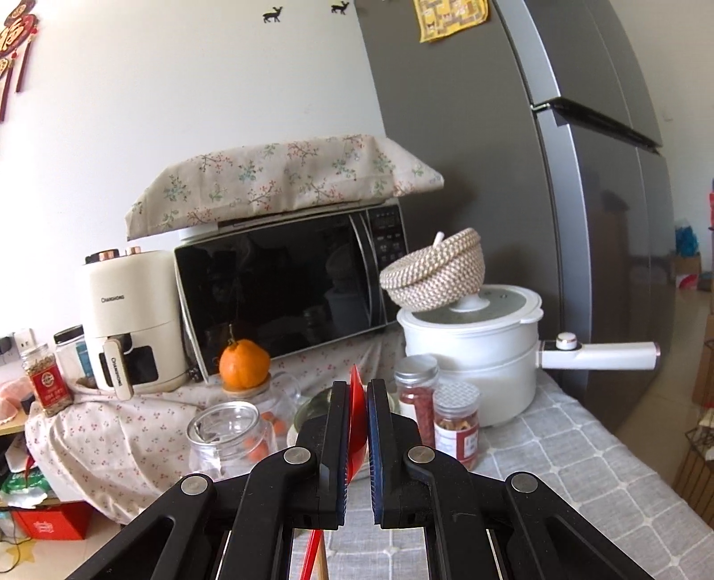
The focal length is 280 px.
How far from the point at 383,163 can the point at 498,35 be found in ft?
1.274

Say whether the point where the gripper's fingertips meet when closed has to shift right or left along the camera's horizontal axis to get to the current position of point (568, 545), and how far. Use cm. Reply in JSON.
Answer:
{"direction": "right", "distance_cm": 4.5}

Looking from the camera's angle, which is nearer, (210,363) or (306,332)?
(210,363)

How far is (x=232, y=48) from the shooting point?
75.8 cm

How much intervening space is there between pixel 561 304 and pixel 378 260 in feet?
1.256

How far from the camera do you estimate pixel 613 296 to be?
0.544 meters

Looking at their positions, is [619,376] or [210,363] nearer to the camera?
[210,363]

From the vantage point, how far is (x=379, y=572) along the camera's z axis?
26.0cm

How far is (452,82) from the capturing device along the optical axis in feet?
2.098

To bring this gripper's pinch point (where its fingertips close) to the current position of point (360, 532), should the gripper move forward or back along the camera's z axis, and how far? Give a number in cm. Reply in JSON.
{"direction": "forward", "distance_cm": 19.3}

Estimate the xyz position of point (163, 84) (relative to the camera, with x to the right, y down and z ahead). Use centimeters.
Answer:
(-58.5, -64.8, 70.0)

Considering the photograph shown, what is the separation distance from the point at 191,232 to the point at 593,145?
2.562ft

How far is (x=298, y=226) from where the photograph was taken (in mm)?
595

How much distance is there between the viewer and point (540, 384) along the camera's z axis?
1.770 feet

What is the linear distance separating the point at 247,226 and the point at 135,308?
0.283 meters

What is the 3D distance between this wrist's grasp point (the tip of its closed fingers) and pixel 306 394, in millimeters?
574

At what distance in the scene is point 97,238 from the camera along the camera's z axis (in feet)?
2.280

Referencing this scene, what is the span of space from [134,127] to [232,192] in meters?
0.562

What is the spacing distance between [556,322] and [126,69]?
135.3cm

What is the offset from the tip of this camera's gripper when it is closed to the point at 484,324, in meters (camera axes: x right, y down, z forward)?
(0.169, -0.004, 0.294)

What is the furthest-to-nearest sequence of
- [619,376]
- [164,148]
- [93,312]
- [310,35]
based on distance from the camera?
[310,35], [164,148], [619,376], [93,312]

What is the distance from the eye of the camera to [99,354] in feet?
1.696

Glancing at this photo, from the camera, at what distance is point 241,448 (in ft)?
0.978

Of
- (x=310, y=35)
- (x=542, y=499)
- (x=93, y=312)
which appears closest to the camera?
(x=542, y=499)

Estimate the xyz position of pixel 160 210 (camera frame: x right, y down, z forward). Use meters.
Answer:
(-0.322, -0.145, 0.452)

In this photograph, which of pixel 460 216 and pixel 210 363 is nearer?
pixel 210 363

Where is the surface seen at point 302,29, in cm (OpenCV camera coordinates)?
(-19.0, -92.1, 82.8)
